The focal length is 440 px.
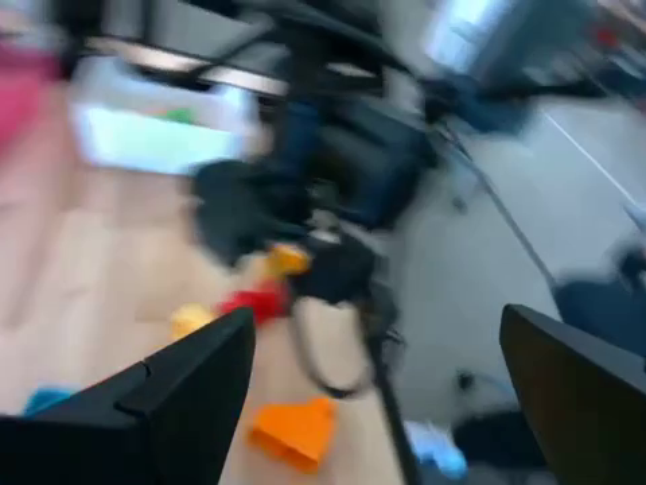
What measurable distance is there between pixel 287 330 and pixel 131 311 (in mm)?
152

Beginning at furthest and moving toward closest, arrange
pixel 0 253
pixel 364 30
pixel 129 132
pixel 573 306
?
1. pixel 573 306
2. pixel 129 132
3. pixel 0 253
4. pixel 364 30

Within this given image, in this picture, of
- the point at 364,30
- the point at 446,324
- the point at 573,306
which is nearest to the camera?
the point at 364,30

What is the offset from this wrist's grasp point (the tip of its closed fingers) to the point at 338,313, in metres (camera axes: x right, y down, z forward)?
(0.003, 0.061, 0.391)

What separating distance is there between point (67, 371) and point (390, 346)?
0.980 feet

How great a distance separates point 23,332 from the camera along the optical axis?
0.374 metres

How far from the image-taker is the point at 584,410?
7.4cm

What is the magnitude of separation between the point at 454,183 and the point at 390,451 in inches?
95.73

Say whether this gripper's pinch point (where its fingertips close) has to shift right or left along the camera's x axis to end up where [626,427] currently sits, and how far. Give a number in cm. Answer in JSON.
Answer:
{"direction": "right", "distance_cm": 3.2}

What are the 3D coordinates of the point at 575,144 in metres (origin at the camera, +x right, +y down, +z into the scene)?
(2.360, -0.912, 3.948)

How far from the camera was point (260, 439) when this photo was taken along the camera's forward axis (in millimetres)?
353

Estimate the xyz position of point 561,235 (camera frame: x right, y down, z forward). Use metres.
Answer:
(1.470, -0.046, 2.600)

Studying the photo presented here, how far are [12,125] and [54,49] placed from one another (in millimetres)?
155

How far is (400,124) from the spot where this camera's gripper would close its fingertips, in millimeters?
182

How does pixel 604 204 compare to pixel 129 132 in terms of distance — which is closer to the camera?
pixel 129 132

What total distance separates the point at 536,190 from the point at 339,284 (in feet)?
9.927

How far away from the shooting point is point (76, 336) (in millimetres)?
386

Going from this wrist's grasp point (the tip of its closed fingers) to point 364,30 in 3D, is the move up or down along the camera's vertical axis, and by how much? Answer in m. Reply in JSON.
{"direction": "up", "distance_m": 0.155}

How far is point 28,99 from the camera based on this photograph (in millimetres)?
542

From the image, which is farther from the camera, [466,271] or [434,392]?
[466,271]

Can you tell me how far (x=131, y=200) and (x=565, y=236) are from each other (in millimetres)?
2702

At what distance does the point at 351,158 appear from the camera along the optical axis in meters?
0.272

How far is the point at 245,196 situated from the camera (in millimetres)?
334

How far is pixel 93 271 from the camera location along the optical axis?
43.8 centimetres

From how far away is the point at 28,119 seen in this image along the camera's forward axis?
56.2 centimetres

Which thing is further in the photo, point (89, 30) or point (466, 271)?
point (466, 271)

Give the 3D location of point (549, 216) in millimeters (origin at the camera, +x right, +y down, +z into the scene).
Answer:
(1461, -169, 2730)
